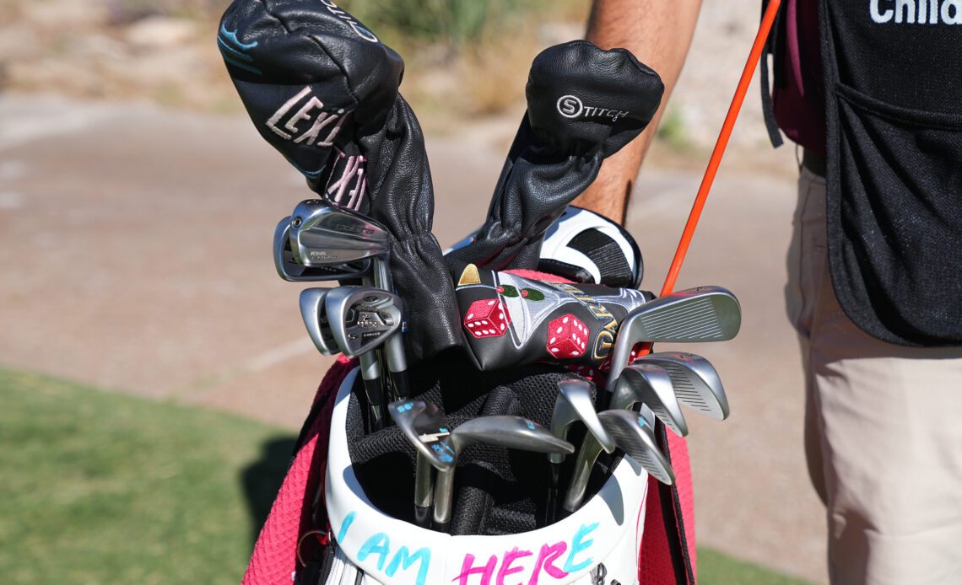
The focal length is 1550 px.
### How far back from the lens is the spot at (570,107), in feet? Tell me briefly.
It's about 4.1ft away.

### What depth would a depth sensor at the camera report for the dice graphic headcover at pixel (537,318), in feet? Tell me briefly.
Depth: 4.1ft.

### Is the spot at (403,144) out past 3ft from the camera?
Yep

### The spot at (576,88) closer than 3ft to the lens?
Nope

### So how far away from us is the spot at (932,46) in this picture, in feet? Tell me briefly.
Somewhere near 4.6ft.

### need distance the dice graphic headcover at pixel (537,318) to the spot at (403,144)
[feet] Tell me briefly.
About 0.6ft.

